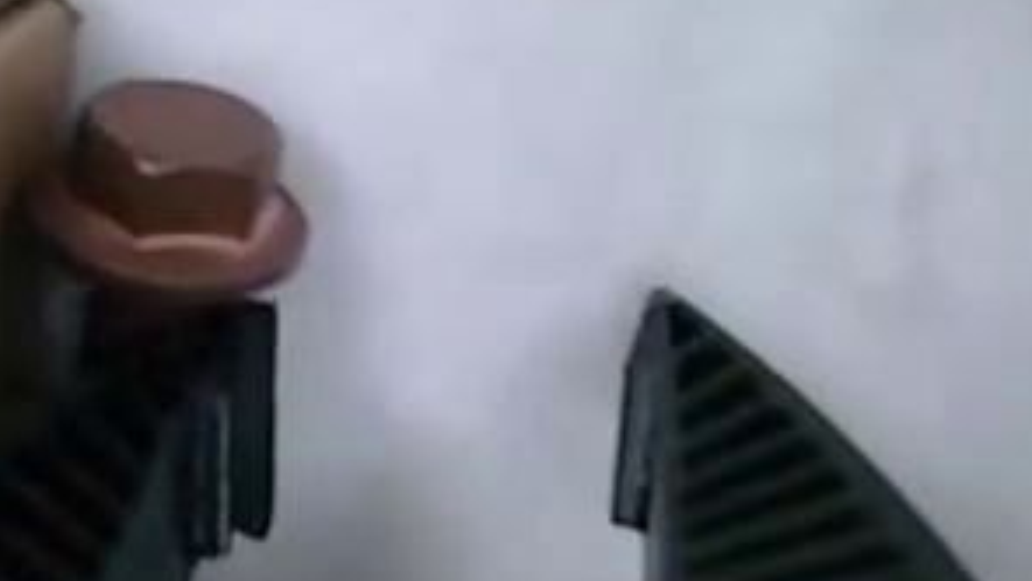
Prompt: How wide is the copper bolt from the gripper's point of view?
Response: 0.020 m.

